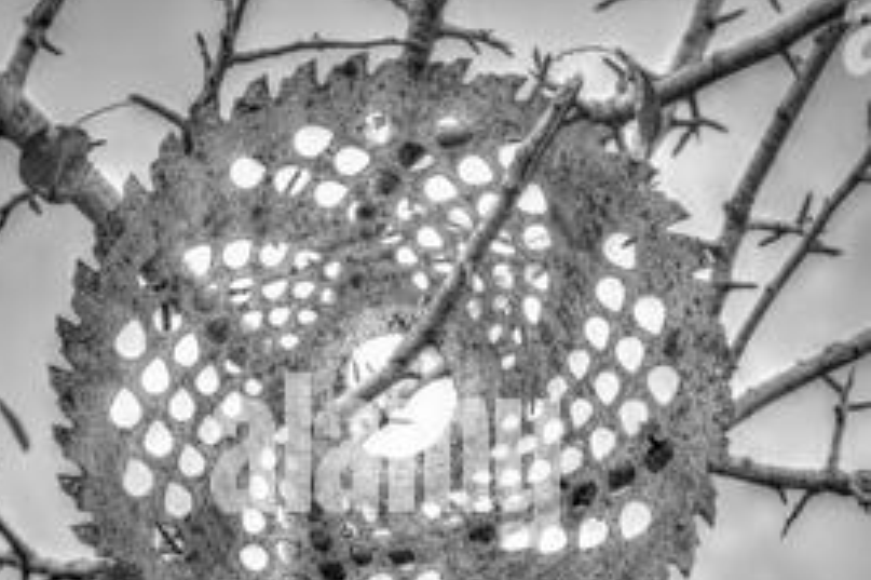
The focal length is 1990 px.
How much distance separates the camera from the perforated metal disc?
1080 mm.
I need to know: is the surface at <629, 176> over 3000 mm from the camera?
No.
Let me know the depth of the surface at <380, 199>.
1061 mm.
How far is the perforated metal disc seen at <322, 306> away from the surface at <380, 199>?
66 mm.
Distance from the surface at <263, 267> to the surface at <645, 426>?
219 mm.
Please report the distance between the lens and the surface at <263, 267>.
1054 mm.
How far back from the lens is the surface at <645, 426>?
1020 mm.
